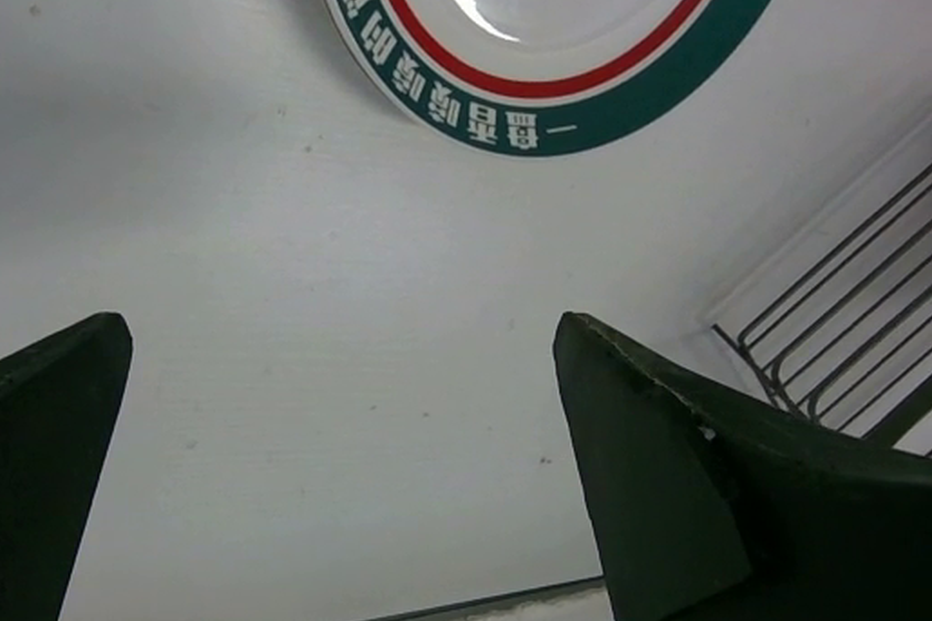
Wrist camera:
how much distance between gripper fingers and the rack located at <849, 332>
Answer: 44.3 centimetres.
